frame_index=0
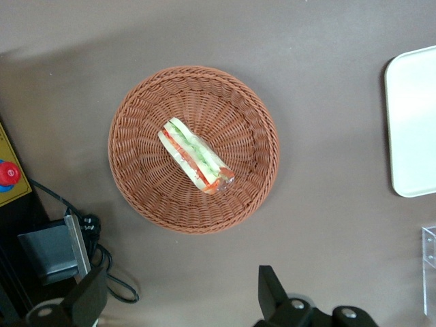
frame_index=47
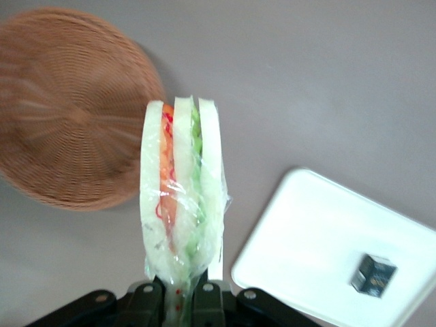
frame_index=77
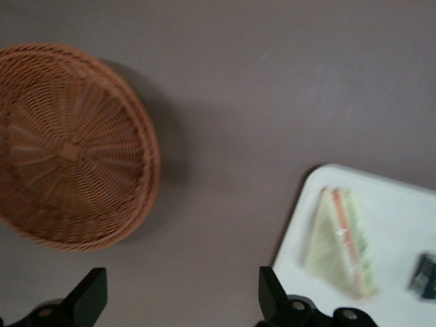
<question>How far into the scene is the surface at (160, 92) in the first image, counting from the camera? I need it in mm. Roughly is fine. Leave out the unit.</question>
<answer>454</answer>
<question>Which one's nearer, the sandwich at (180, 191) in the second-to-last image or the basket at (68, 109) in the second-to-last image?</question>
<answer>sandwich</answer>
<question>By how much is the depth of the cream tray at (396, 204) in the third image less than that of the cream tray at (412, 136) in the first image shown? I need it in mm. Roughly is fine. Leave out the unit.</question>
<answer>79</answer>
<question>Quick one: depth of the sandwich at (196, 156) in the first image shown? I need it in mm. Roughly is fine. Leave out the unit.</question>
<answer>412</answer>
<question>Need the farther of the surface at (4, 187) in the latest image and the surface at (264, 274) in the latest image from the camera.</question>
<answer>surface at (4, 187) in the latest image</answer>
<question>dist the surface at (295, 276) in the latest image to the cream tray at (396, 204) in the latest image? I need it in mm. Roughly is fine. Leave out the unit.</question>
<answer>197</answer>
